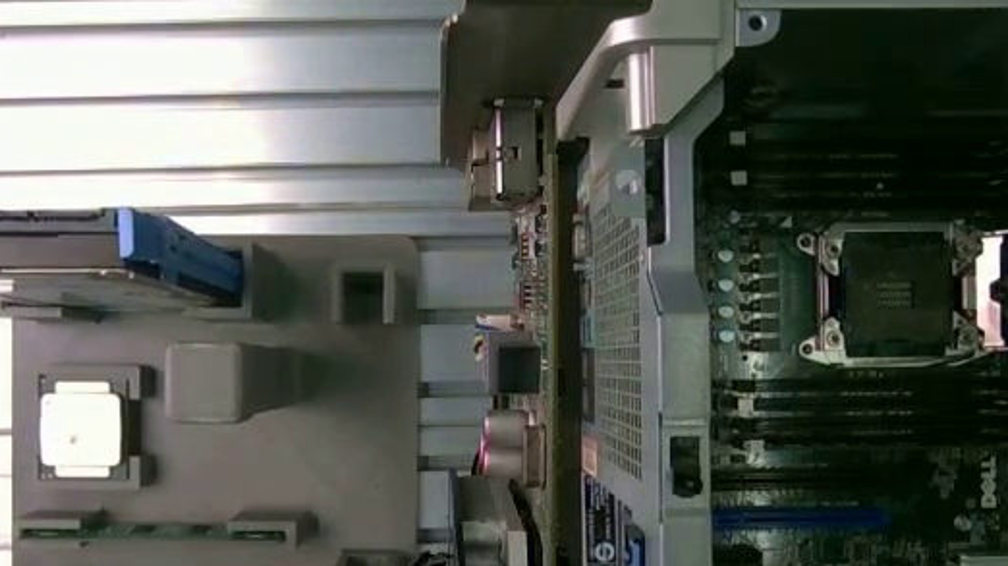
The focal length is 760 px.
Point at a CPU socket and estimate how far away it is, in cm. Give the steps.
Location: (895, 283)
Endpoints: (817, 294), (974, 294)
Apparent size = 974 - 817 = 157 px
Actual size ≈ 8.1 cm
Distance from the camera = focal length · actual size / apparent size = 760 · 8.1 / 157 = 39.2 cm
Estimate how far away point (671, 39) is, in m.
0.24
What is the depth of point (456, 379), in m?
0.41
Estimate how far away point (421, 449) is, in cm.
41.3
